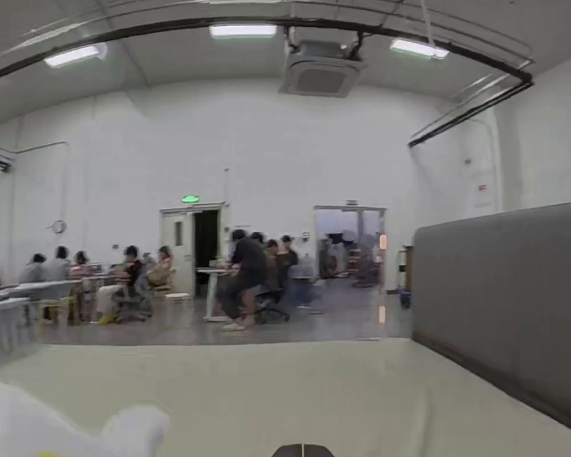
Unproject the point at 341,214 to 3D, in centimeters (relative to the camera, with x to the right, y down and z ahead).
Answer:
(128.4, -35.1, 749.0)

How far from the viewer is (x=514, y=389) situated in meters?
0.645

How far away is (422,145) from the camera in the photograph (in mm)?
7735

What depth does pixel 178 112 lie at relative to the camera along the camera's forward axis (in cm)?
737.7

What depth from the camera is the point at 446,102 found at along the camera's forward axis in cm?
781.9

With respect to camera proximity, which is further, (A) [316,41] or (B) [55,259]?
(B) [55,259]

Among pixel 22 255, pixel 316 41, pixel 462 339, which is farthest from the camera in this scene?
pixel 22 255

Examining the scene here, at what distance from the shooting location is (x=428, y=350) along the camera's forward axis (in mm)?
1143

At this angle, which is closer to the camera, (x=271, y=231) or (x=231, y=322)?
(x=231, y=322)

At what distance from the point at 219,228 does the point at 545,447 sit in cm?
706.9

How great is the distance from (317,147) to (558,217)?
7205 mm

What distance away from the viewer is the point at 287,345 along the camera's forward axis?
131.6 centimetres

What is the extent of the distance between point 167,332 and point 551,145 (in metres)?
8.303

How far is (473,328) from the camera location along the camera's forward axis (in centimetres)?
89.0

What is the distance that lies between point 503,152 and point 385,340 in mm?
7533

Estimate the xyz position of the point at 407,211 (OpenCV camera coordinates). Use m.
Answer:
(2.924, -0.498, 7.541)

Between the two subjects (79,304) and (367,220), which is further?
(367,220)

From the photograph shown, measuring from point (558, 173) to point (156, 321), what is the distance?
837.7 cm

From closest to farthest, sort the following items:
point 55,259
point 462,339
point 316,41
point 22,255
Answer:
point 462,339 < point 316,41 < point 55,259 < point 22,255

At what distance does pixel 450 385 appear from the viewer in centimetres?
77.0

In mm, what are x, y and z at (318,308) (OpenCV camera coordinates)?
(573, 1381, 5459)

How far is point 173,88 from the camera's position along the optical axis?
24.357ft

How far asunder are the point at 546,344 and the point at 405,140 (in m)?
7.910
